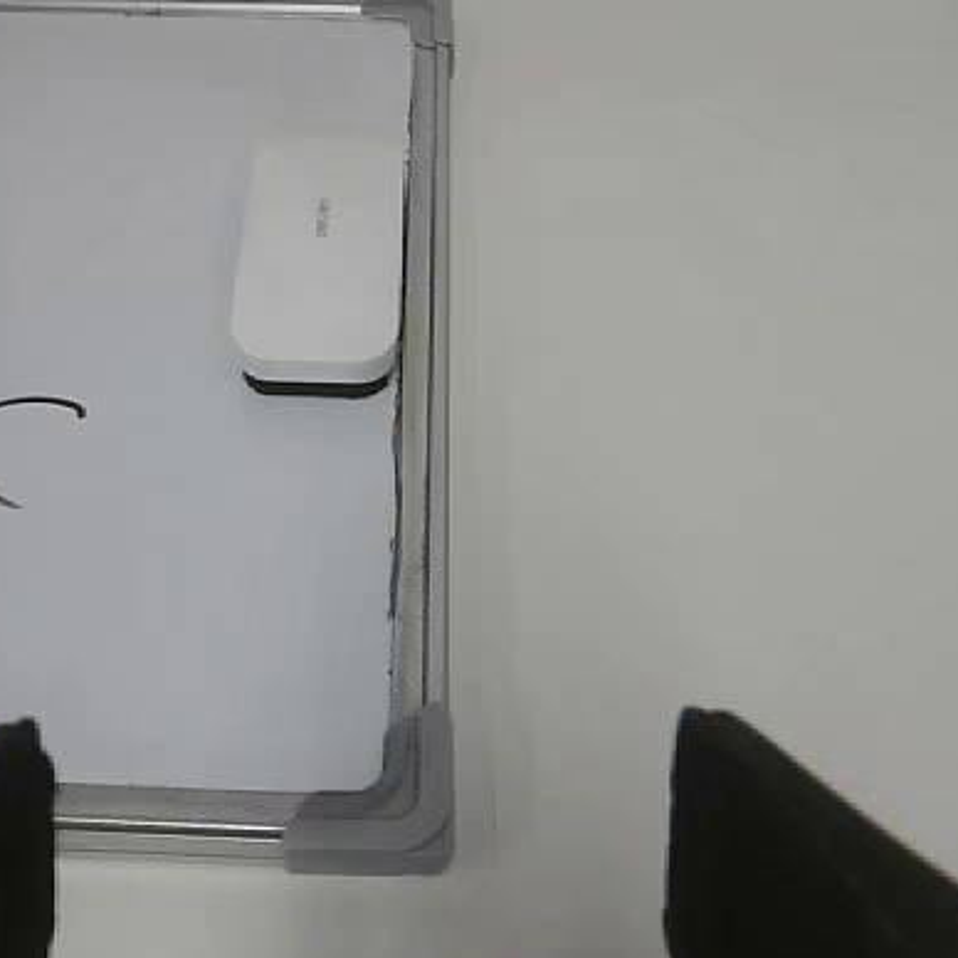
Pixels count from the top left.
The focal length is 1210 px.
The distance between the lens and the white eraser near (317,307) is 449 mm.
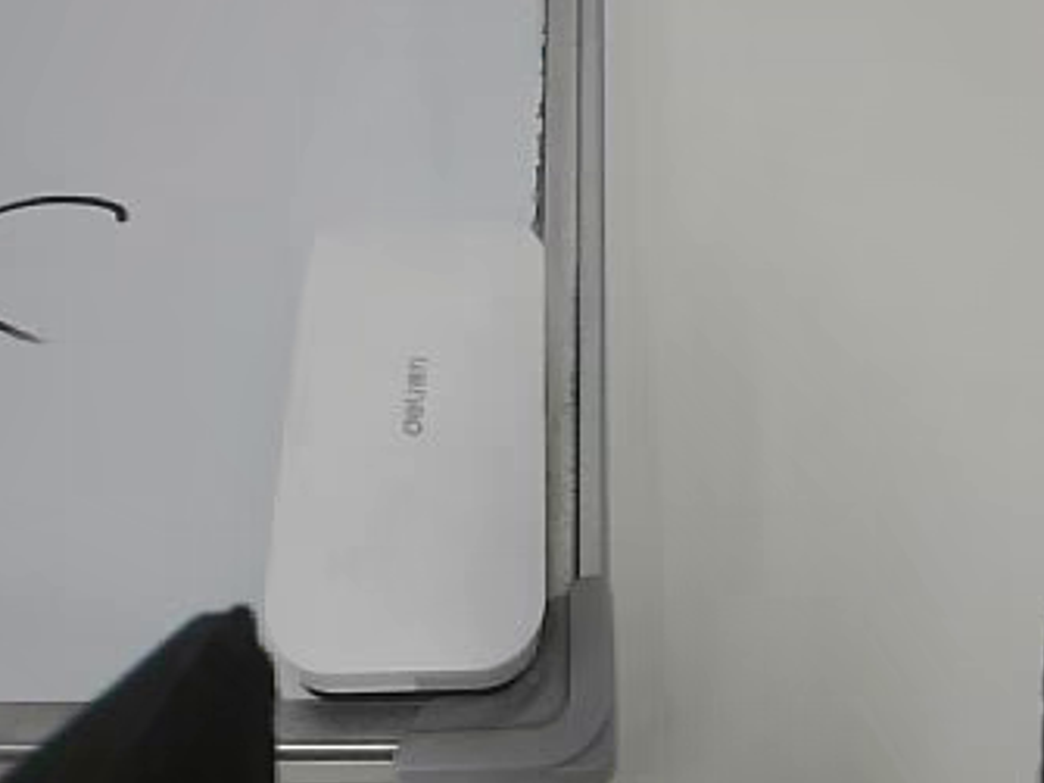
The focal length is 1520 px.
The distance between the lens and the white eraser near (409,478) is 349 mm.
